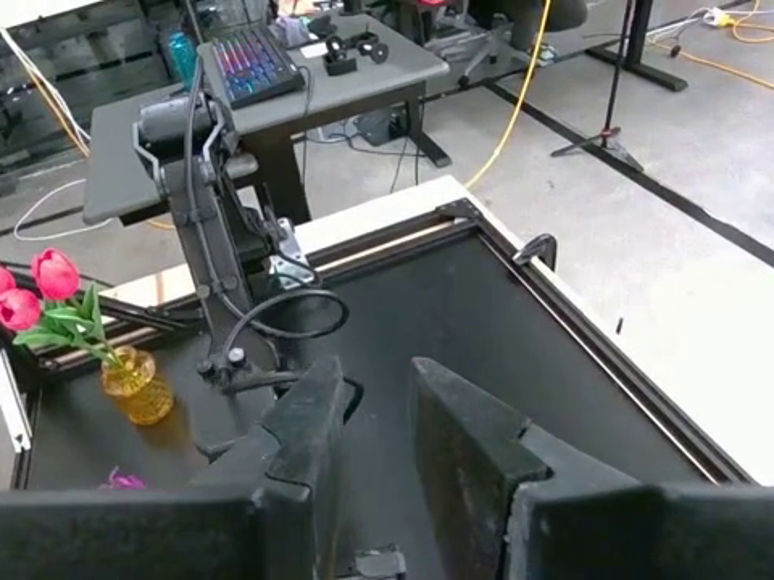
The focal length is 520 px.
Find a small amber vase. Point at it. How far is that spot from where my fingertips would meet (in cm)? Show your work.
Where the fingertips would meet: at (386, 379), depth ~ 10.9 cm
Small amber vase: at (137, 389), depth ~ 65.7 cm
Forward = object depth - fingertip depth = 65.7 - 10.9 = 54.8 cm
Right of the fingertips ~ -26.0 cm
Down from the fingertips ~ 10.7 cm
Straight-line distance = sqrt(forward**2 + right**2 + down**2) = sqrt(54.8**2 + (-26.0)**2 + 10.7**2) = 61.6 cm
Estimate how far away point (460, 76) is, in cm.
326.5
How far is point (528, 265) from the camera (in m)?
0.770
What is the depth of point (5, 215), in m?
3.123
